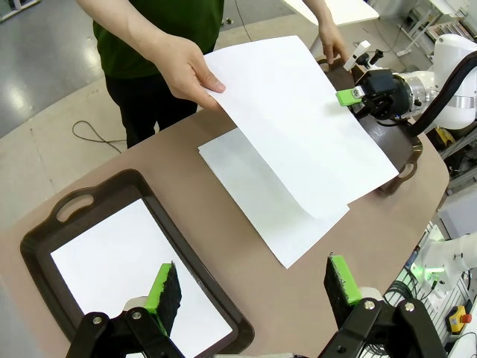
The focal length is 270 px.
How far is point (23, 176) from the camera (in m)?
1.243
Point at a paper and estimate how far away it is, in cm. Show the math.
Location: (285, 227)
Edges: (220, 136), (318, 240)
Size in the image = sqrt((318 - 220)^2 + (240 - 136)^2) = 143 px
Physical size: about 30.4 cm
Distance from the camera = focal length * physical size / size in the image = 270 * 30.4 / 143 = 57.4 cm
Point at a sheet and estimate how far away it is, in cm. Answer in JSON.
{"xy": [279, 97], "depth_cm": 38.4}
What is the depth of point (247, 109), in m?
0.367
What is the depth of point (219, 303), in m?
0.447
